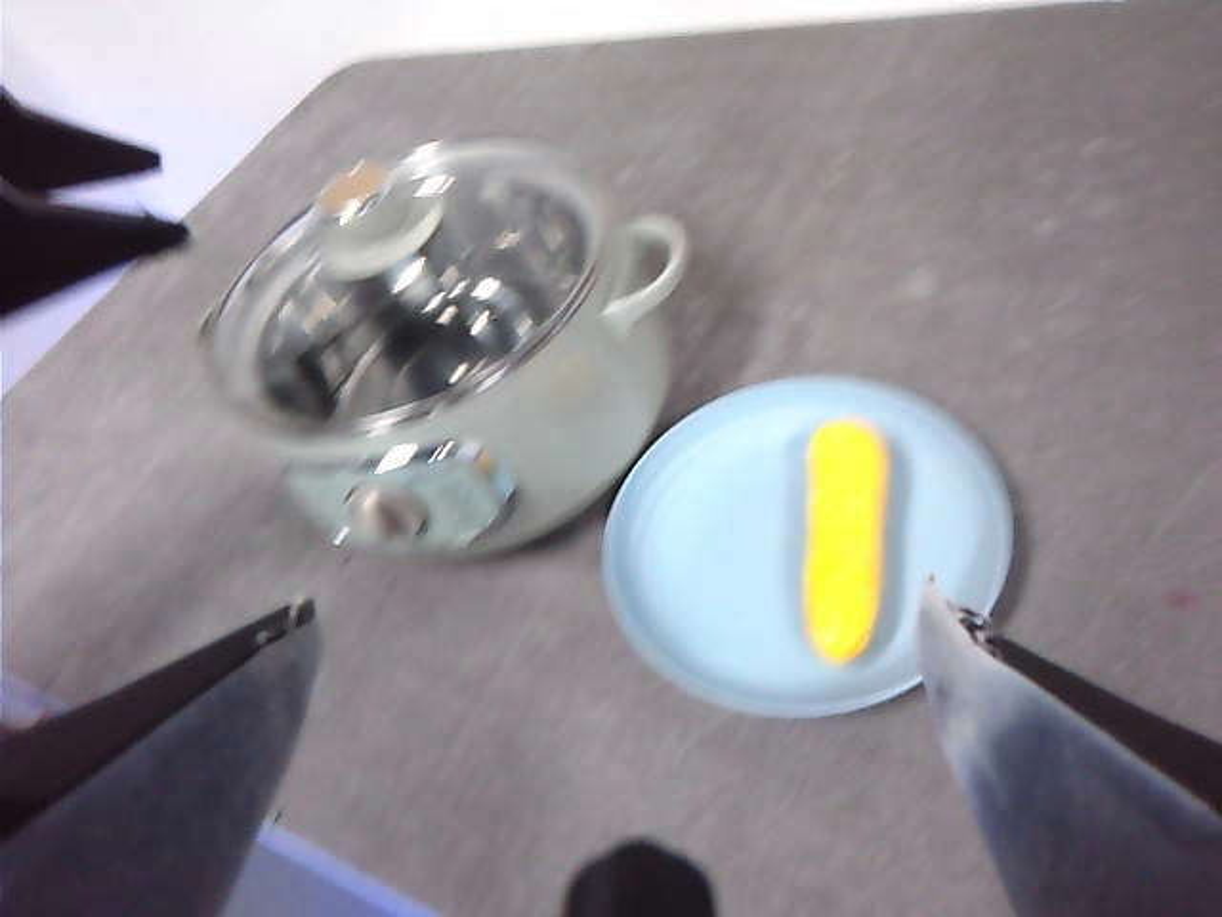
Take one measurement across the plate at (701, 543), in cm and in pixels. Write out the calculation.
Physical span ~ 19.8 cm
Opposite edges: (670, 679), (941, 409)
Apparent span = sqrt((941 - 670)**2 + (679 - 409)**2) = 383 px
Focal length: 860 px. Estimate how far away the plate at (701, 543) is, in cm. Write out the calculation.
Distance = focal length * physical span / apparent span = 860 * 19.8 / 383 = 44.5 cm
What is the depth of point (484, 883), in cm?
39.1
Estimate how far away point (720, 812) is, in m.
0.380
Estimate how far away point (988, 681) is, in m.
0.112
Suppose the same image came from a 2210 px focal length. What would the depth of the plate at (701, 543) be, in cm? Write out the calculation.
Distance = focal length * physical span / apparent span = 2210 * 19.8 / 383 = 114.3 cm
